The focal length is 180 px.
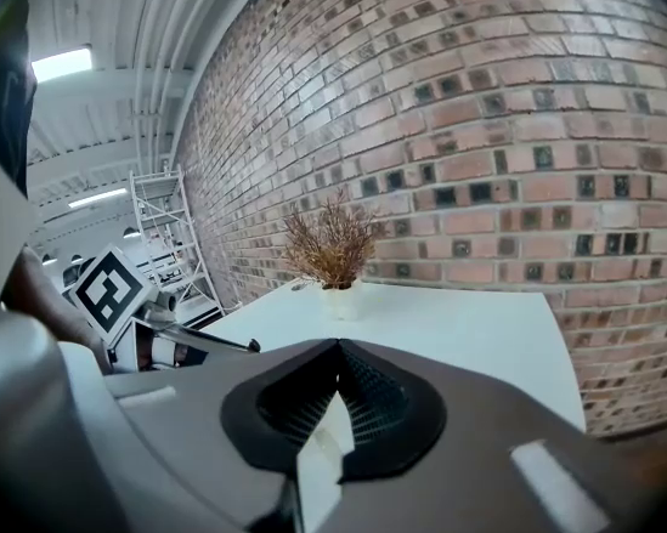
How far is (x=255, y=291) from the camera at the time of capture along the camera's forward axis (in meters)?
1.222

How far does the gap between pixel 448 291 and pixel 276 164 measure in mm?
736

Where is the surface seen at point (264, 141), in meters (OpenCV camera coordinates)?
(-0.295, -0.518, 0.646)

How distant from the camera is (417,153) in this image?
0.351 meters

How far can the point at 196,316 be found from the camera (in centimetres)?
206.5

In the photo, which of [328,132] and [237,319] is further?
[237,319]

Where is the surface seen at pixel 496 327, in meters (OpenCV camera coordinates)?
(0.292, 0.116, 0.260)

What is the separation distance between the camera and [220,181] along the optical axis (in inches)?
40.84

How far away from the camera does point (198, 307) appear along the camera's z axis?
7.425ft

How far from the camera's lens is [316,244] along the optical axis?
36.3cm

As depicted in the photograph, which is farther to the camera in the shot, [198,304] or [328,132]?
[198,304]

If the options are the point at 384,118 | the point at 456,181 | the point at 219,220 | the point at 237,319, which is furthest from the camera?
the point at 219,220

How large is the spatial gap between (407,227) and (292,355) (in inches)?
16.93

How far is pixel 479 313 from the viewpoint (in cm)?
30.8

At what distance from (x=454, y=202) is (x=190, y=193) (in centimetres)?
244.0

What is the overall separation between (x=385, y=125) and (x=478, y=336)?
1.624ft

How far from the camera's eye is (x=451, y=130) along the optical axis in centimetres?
28.5

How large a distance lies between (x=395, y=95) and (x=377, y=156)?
6.24 inches

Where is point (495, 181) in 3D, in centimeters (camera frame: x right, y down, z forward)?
(32.9, -16.8, 27.5)

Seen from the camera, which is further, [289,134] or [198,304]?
[198,304]

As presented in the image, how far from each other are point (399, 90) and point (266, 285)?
42.59 inches

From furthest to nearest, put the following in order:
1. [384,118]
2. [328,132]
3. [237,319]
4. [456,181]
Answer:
[237,319] > [328,132] > [384,118] > [456,181]

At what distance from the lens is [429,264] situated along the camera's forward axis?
435mm
